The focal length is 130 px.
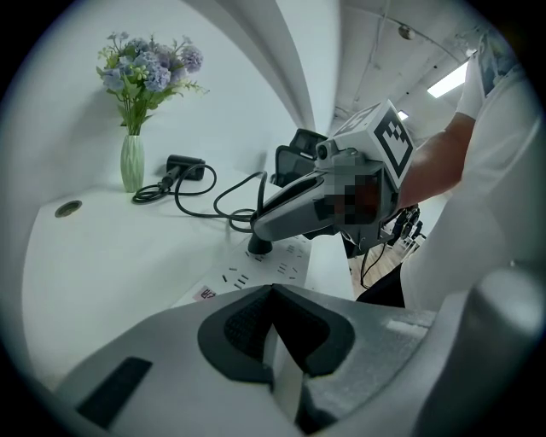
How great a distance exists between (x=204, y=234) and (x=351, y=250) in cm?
126.5

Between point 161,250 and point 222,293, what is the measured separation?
0.113 m

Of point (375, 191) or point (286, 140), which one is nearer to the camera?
point (375, 191)

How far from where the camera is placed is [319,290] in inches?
6.61

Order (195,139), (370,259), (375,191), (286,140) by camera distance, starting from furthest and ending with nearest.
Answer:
(370,259), (286,140), (195,139), (375,191)

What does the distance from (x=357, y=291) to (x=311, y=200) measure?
1.664 m

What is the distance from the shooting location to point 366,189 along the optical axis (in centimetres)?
9.0

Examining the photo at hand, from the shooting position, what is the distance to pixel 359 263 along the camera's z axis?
171.8cm

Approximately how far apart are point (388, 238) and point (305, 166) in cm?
96.6

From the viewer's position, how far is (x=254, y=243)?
5.51 inches

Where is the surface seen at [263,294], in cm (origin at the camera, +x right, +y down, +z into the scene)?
(-0.8, 6.0, 9.2)

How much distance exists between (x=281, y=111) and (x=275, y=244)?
123.4 centimetres

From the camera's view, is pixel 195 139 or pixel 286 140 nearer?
pixel 195 139

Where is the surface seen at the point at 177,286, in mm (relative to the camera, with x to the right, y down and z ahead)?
(-102, 73, 108)

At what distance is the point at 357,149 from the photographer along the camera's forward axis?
10.5 centimetres

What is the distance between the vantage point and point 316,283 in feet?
0.585

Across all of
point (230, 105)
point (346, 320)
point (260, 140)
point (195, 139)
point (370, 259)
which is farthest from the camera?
point (370, 259)

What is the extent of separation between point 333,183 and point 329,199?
18 mm

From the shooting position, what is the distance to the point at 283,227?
4.46 inches

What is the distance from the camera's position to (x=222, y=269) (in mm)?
120

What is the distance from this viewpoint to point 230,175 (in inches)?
23.15

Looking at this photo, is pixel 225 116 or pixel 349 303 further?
pixel 225 116

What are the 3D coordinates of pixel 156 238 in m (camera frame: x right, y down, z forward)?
(-0.170, 0.030, 0.148)
